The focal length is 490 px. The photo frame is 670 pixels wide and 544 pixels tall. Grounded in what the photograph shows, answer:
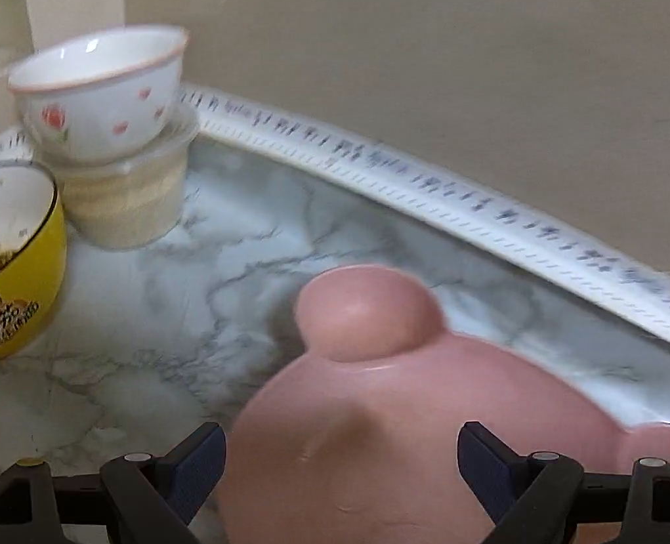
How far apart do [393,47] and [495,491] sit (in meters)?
0.211

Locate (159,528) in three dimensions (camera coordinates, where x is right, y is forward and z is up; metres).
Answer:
(-0.029, 0.067, -0.040)

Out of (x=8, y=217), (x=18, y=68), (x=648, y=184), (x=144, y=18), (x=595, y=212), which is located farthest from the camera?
(x=144, y=18)

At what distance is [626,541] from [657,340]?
20.0 centimetres

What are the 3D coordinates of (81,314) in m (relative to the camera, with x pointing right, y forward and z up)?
(-0.151, 0.264, -0.023)

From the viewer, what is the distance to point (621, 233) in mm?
217

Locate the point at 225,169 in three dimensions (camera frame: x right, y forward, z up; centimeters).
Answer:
(-7.5, 33.0, 7.1)

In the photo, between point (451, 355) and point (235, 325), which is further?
point (235, 325)

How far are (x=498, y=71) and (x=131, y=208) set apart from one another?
22.4 cm

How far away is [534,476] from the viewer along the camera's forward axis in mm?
95

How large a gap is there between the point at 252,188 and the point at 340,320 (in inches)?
5.26

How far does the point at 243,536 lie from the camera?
0.154 m

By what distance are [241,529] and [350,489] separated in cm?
5.6

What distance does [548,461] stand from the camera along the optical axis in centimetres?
9.4

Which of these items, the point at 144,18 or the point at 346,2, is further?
the point at 144,18

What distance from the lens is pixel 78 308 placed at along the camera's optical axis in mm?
267

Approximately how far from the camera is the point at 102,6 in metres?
0.303

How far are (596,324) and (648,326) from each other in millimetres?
29

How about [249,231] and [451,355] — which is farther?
[249,231]

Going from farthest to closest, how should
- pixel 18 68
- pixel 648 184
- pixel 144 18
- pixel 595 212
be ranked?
pixel 144 18
pixel 18 68
pixel 595 212
pixel 648 184

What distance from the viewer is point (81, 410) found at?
0.218 meters

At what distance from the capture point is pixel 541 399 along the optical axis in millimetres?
212

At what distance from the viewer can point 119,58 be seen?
0.278 metres
